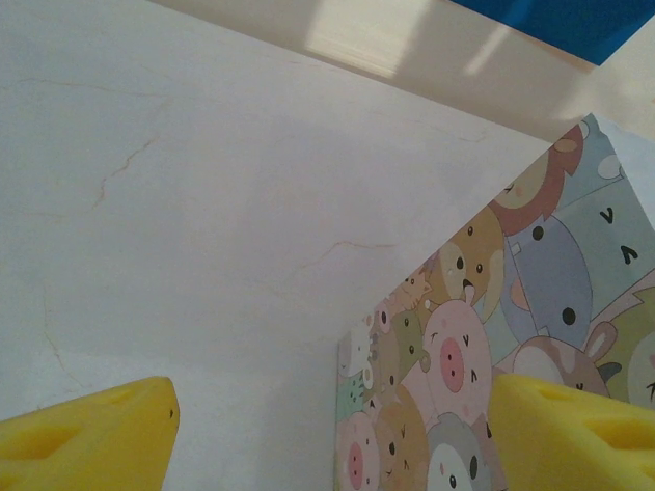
Seen from the camera, pixel (18, 113) lies further off than pixel (615, 330) by about 23.2cm.
Pixel (495, 210) sits 19.3cm from the camera.
Between pixel (185, 102) and pixel (479, 140), the distance is 41.5cm.
A straight line from pixel (495, 210) to pixel (615, 330) would be 7.9cm long.
